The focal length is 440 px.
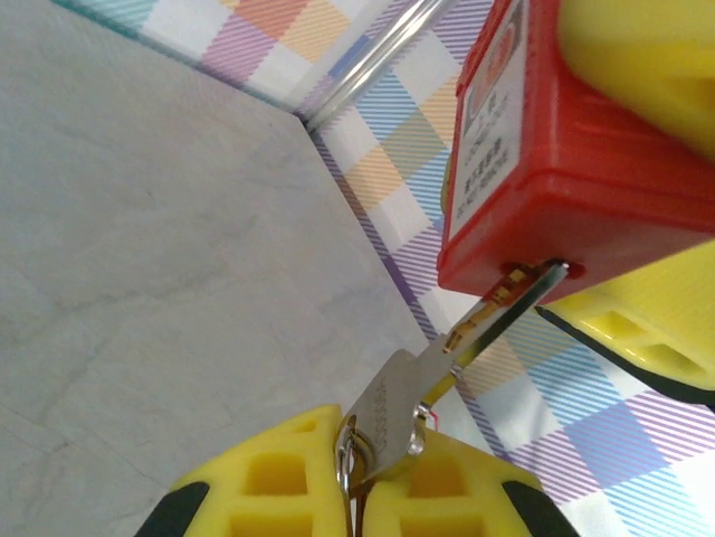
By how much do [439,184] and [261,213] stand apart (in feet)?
1.080

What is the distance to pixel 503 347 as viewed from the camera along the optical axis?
645mm

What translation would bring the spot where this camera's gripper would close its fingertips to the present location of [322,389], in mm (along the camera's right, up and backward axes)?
(-27, -73, -302)

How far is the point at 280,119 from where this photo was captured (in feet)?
2.264

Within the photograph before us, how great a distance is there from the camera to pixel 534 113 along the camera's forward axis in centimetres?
4.5

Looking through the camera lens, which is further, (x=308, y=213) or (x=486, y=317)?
(x=308, y=213)

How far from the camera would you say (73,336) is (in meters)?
0.257

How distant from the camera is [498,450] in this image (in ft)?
2.118

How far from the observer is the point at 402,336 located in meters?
0.573

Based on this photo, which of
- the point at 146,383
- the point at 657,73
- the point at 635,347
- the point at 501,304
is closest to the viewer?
the point at 657,73

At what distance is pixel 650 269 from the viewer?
0.252 feet

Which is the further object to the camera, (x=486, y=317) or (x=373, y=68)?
(x=373, y=68)

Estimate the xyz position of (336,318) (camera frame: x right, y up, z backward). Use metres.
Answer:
(-0.016, -0.053, -0.482)

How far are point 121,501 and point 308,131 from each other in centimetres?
69.2

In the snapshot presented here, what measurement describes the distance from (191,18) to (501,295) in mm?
617

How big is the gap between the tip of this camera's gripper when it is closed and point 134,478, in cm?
20.3

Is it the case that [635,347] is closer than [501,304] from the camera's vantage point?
No

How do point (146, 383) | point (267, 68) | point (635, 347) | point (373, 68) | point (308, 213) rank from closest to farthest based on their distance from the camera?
point (635, 347) → point (146, 383) → point (308, 213) → point (267, 68) → point (373, 68)

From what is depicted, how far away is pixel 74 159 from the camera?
0.334 metres

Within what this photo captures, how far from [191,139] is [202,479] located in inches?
18.27

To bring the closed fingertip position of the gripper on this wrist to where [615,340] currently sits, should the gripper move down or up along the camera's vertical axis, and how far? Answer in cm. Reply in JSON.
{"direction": "up", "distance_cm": 2.1}

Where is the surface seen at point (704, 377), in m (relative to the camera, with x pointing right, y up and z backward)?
(0.065, -0.020, -0.080)

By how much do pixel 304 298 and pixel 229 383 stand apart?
150 mm

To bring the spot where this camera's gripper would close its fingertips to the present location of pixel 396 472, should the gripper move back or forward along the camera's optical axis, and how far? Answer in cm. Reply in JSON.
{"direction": "back", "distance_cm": 2.7}

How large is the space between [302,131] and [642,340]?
704 millimetres

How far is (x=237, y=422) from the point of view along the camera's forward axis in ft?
1.011

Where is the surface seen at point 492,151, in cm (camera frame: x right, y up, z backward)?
(1.8, 1.5, -5.6)
